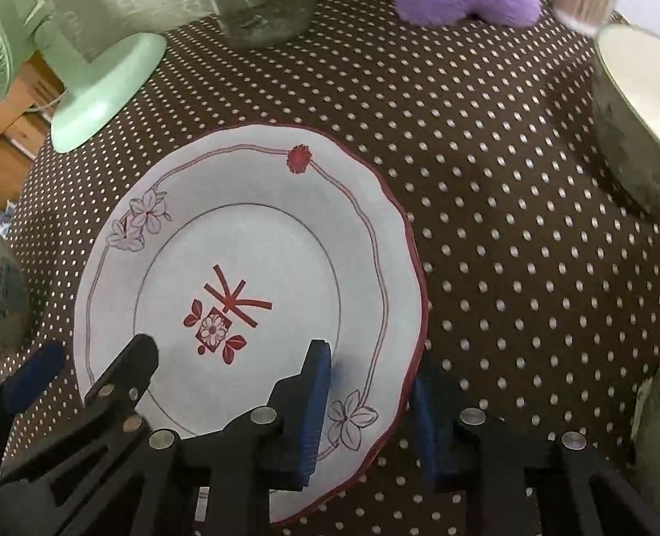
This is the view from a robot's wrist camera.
Operator: Estimate the depth separation of the spot at <227, 20> relative to the spot at <467, 232>. Give it in centimeters.
Robot: 4.8
Operator: Estimate the depth separation of the spot at <512, 3> relative to the spot at <101, 392>. Give it in centimeters.
Robot: 6.5
Operator: Estimate the depth separation of the spot at <501, 180> relative to the spot at <114, 366>. Give it in centimeters.
Robot: 4.1
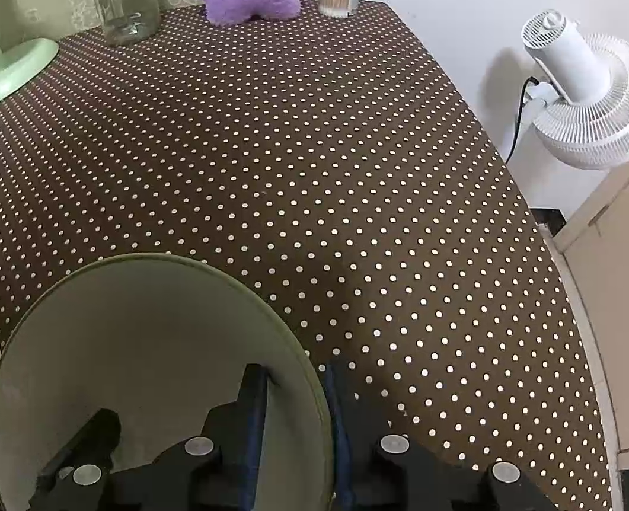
Operator: Estimate the depth separation of the spot at <505, 360> relative to the spot at <197, 331>. Give it in centimeters.
Robot: 7.0
Operator: Estimate the depth separation of the spot at <432, 418> relative to the spot at <143, 402>. Give it in centimeters.
Robot: 4.3
Operator: Estimate the depth separation of the spot at <331, 180> relative to the spot at <401, 293>. Give it in centimeters.
Robot: 4.2
